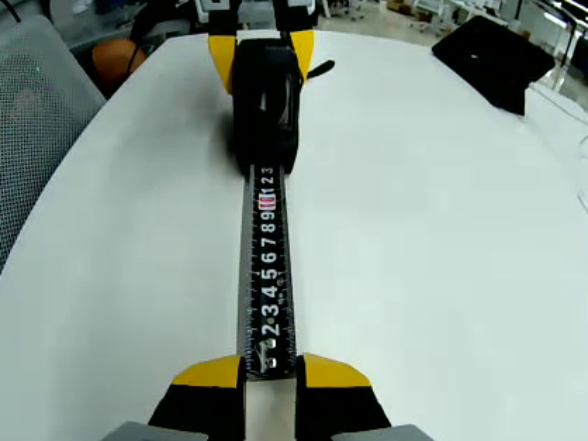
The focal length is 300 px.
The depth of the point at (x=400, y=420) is 4.5 inches.
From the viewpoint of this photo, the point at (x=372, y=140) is 9.9 inches away.
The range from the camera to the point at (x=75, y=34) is 35.0 inches.
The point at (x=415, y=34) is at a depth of 117.8 inches.
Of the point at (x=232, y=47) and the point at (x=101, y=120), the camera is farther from the point at (x=101, y=120).
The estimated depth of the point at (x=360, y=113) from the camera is 11.1 inches.
